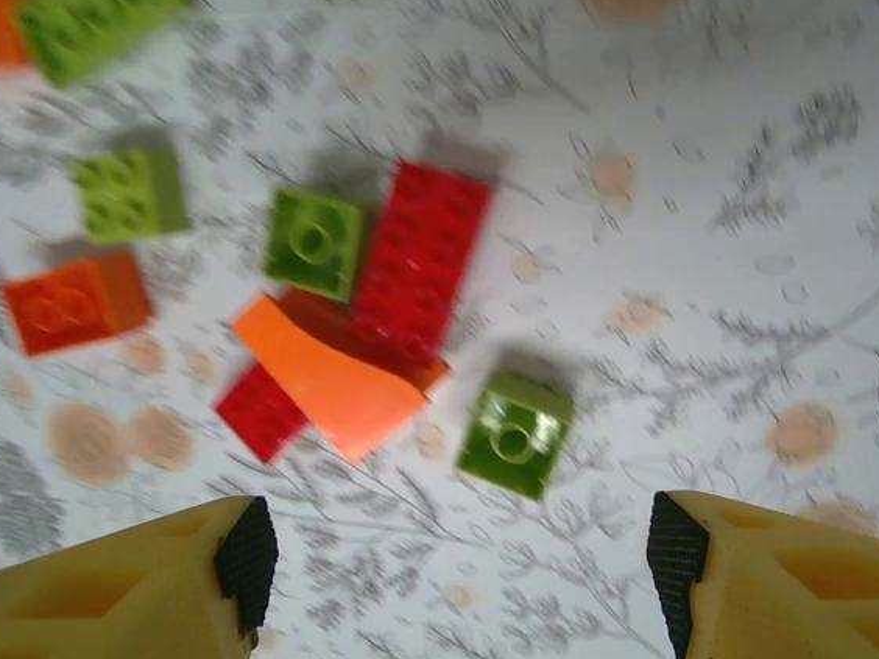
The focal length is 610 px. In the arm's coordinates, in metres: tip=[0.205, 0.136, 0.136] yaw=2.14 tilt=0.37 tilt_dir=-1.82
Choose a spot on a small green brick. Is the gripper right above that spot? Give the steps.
Small green brick: at (521, 421)
Where the gripper would land: (548, 331)
Offset right in the image ≈ -0.007 m
Offset up in the image ≈ -0.025 m
Image right, in the arm's axes = (cos(yaw), sin(yaw)) = (cos(2.14), sin(2.14)) = (-0.539, 0.842)
Image up, in the arm's axes = (-sin(yaw), cos(yaw)) = (-0.842, -0.539)
Move = offset right * image right + offset up * image up = -0.007 * (-0.539, 0.842) + (-0.025) * (-0.842, -0.539) = (0.025, 0.008) m
Target = tip + move = (0.205, 0.136) + (0.025, 0.008) = (0.230, 0.144) m
Length of the move = sqrt(0.025^2 + 0.008^2) = 0.026 m
Lined up (within 0.02 m)? 0.026 >= 0.02, so no
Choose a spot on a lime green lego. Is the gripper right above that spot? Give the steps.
Lime green lego: at (78, 24)
Where the gripper would land: (548, 331)
Offset right in the image ≈ -0.169 m
Offset up in the image ≈ 0.111 m
Image right, in the arm's axes = (cos(yaw), sin(yaw)) = (cos(2.14), sin(2.14)) = (-0.539, 0.842)
Image up, in the arm's axes = (-sin(yaw), cos(yaw)) = (-0.842, -0.539)
Move = offset right * image right + offset up * image up = -0.169 * (-0.539, 0.842) + 0.111 * (-0.842, -0.539) = (-0.002, -0.202) m
Target = tip + move = (0.205, 0.136) + (-0.002, -0.202) = (0.203, -0.066) m
Length of the move = sqrt((-0.002)^2 + (-0.202)^2) = 0.202 m
Lined up (within 0.02 m)? 0.202 >= 0.02, so no
